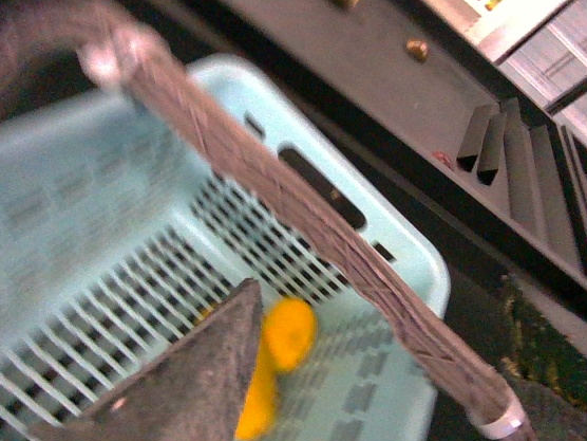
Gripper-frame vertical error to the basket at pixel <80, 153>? 26 millimetres down
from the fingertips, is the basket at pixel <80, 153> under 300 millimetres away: yes
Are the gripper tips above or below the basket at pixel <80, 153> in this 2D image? below
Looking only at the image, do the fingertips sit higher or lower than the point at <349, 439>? higher
